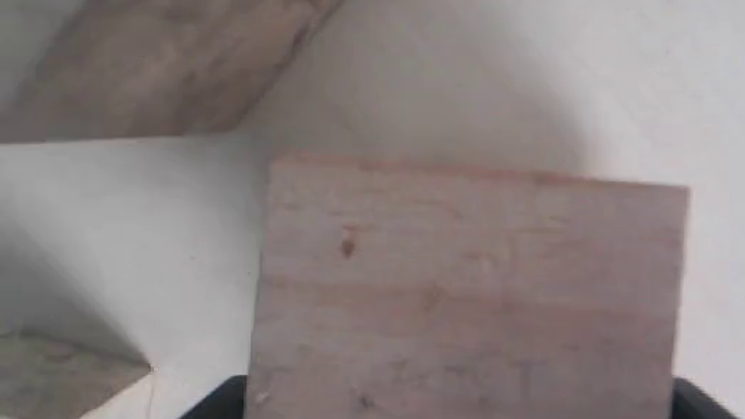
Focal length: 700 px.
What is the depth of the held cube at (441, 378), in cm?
10.0
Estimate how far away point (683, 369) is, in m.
0.17
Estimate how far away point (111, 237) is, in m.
0.18
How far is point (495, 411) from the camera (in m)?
0.10
